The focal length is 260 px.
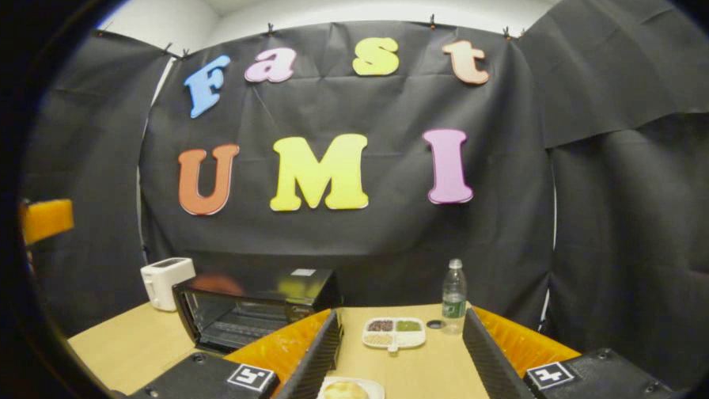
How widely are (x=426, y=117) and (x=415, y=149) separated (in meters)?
0.165

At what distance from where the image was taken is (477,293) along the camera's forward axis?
0.788 metres

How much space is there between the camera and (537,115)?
822 mm

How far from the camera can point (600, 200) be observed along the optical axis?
51.1 cm

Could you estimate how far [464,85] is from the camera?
912 millimetres

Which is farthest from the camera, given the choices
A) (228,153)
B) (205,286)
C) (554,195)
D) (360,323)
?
(228,153)

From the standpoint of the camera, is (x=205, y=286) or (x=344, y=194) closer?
(x=205, y=286)

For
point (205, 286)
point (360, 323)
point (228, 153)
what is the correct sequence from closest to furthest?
point (205, 286)
point (360, 323)
point (228, 153)

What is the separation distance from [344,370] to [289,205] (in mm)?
649

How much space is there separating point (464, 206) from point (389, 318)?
507 mm

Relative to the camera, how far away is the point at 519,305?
2.474ft

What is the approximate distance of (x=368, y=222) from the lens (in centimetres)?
86.8

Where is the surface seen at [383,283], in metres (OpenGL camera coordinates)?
(0.094, -0.328, -0.832)

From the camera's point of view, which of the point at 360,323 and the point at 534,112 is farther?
the point at 534,112

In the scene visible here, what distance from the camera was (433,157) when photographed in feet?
2.877

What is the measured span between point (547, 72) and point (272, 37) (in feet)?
4.376

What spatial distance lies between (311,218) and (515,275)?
31.66 inches

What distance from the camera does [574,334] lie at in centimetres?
50.5

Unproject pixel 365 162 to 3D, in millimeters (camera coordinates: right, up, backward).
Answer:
(37, 152, -914)

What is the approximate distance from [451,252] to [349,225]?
37.6 centimetres

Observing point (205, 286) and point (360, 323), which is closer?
point (205, 286)

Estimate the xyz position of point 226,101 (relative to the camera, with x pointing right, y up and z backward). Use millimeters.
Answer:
(-603, 506, -973)

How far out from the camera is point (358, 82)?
96.4 cm
